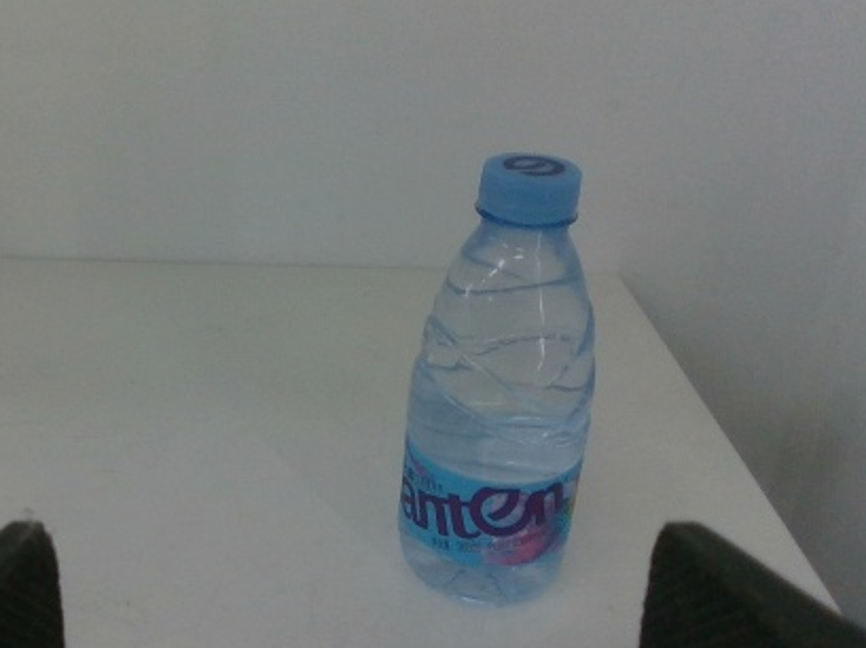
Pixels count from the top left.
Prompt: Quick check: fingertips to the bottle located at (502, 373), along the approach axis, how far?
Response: 20.1 centimetres.

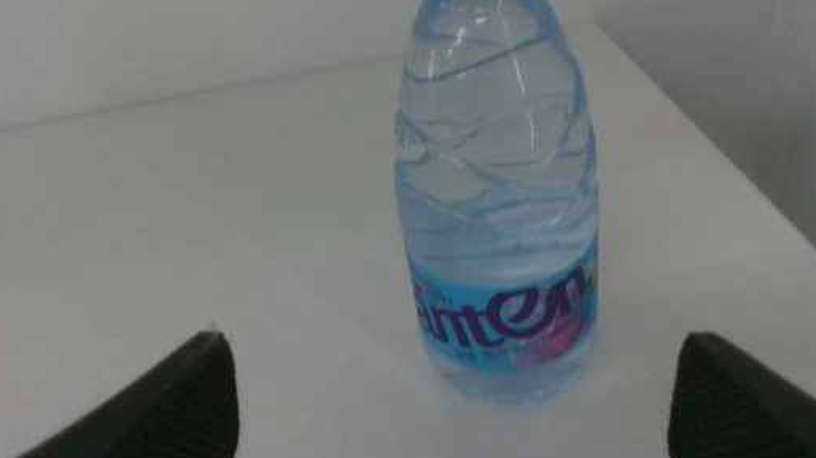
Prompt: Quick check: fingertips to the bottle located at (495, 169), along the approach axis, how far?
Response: 9.8 centimetres.

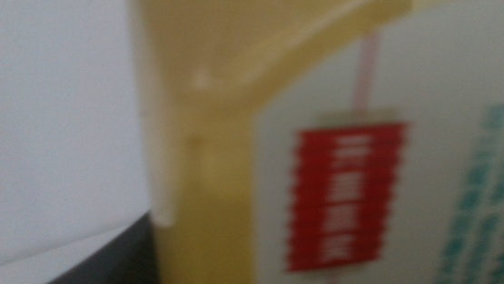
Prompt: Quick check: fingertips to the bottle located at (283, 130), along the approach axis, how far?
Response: 12.3 centimetres.

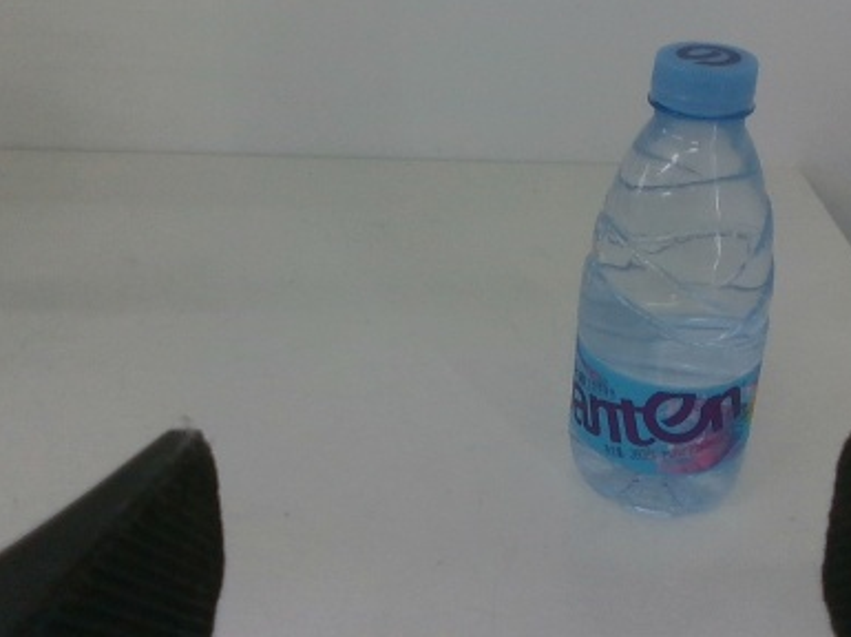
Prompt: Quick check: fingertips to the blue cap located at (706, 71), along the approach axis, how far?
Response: 19.9 centimetres.

